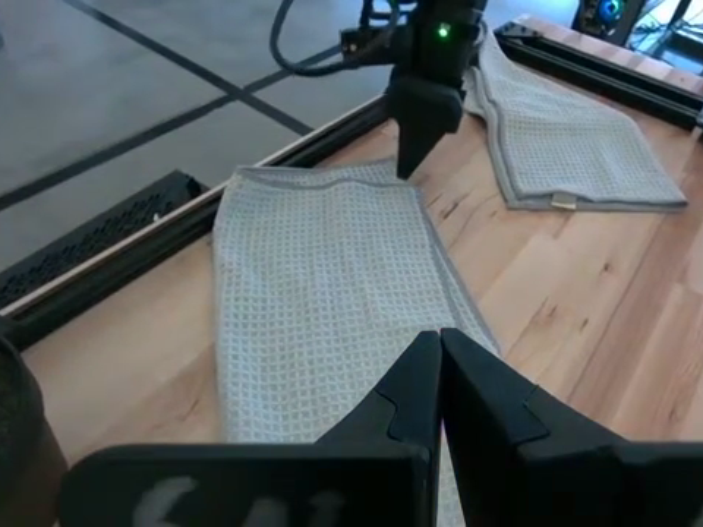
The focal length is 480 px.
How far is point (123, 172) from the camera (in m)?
1.750
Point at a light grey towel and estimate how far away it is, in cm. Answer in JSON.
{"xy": [337, 280], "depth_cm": 40.2}
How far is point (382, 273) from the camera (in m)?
0.414
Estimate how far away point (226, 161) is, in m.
1.843
